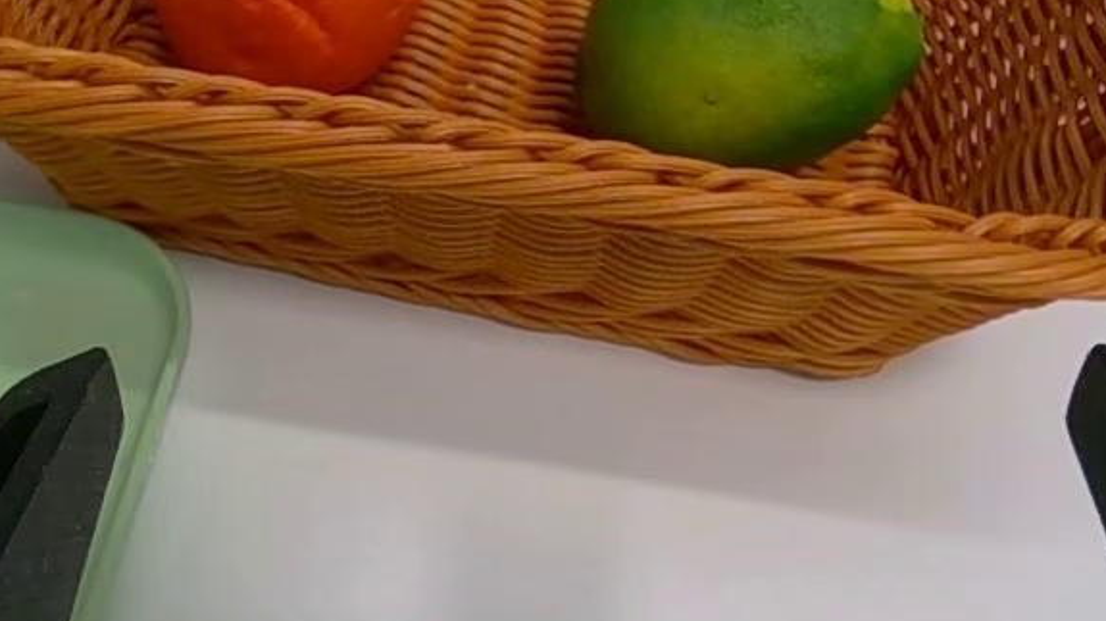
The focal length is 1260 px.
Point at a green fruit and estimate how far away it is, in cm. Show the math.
Pixel: (751, 52)
Endpoints: (592, 14), (914, 72)
Size in pixels = sqrt((914 - 592)**2 + (72 - 14)**2) = 327 px
Actual size ~ 8.1 cm
Distance = focal length * actual size / size in pixels = 1260 * 8.1 / 327 = 31.2 cm
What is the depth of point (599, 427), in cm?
32.5
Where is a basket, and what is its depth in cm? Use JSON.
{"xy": [426, 187], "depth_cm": 24.8}
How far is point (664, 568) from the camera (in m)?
0.304
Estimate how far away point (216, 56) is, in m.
0.318
